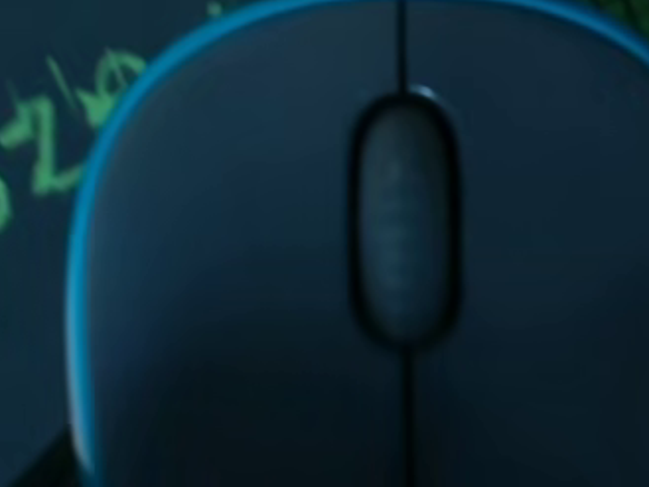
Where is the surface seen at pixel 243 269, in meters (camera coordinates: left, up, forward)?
(0.006, -0.002, 0.094)

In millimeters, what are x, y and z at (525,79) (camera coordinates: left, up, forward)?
(-16, 13, 96)

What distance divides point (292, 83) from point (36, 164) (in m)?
0.101

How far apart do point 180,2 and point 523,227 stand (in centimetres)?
9.5

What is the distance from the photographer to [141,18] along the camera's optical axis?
6.91 inches

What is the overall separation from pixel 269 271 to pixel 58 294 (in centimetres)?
11.3

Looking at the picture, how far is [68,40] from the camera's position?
178 millimetres

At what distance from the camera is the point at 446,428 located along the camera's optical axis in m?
0.092

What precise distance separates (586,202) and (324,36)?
0.025m

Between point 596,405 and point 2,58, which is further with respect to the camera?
point 2,58

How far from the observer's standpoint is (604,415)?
9.2 centimetres

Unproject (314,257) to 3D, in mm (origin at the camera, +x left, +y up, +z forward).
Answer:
(1, -1, 94)

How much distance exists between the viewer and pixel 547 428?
0.092m

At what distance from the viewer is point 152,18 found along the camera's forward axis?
0.175m

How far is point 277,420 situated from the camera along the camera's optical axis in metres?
0.092

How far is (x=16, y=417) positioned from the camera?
213 mm

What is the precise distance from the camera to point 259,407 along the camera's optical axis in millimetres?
93

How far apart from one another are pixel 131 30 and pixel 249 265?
92 mm
